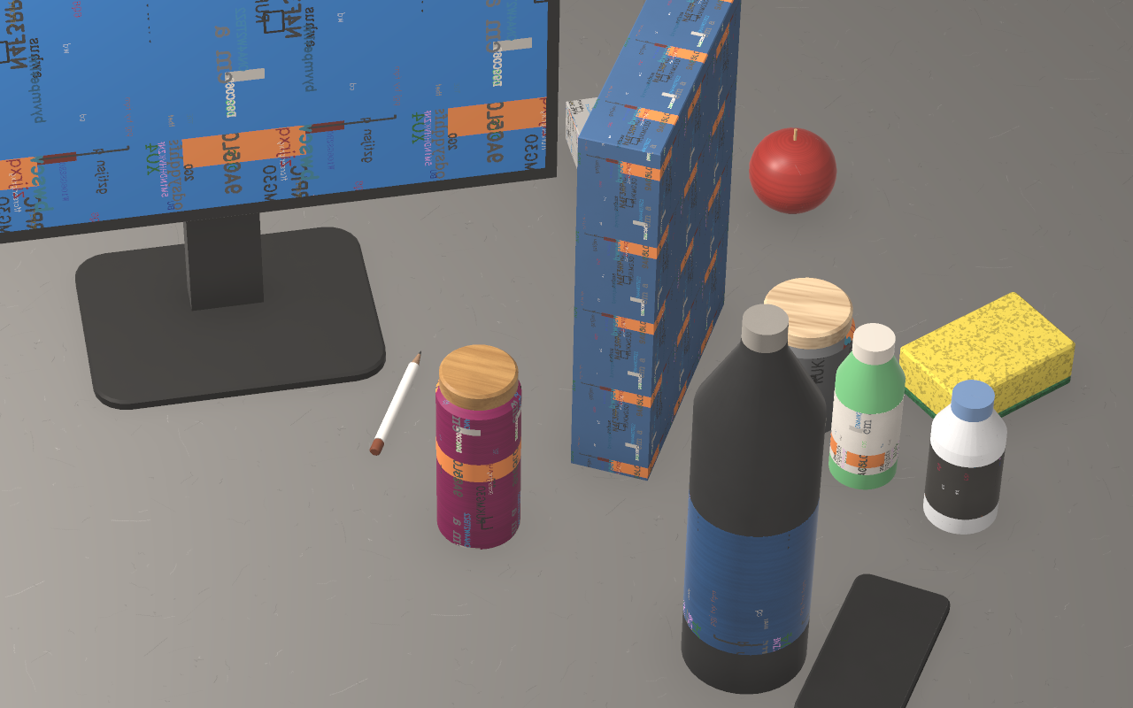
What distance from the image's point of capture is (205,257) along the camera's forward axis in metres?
3.007

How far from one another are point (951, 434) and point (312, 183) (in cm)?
51.0

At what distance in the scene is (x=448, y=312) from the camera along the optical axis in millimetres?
3058

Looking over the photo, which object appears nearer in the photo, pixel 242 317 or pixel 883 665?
pixel 883 665

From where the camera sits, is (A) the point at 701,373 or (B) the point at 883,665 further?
(A) the point at 701,373

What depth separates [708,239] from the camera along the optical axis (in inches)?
116.13

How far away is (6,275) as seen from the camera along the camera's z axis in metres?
3.082

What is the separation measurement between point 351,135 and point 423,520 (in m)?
0.289

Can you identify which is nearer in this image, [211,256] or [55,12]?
[55,12]

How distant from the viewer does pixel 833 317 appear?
2.907 m

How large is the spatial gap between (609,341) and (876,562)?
0.249 metres

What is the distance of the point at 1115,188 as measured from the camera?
3176 millimetres

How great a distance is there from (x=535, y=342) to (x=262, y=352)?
0.675 ft

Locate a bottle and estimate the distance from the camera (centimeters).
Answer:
(867, 411), 287.2 centimeters

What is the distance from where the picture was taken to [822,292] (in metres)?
2.926

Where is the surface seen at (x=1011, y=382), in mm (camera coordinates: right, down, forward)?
(328, 21, 2962)

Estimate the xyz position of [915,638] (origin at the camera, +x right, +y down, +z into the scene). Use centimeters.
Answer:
(24.4, 19.9, 280.7)

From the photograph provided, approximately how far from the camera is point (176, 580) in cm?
284.9
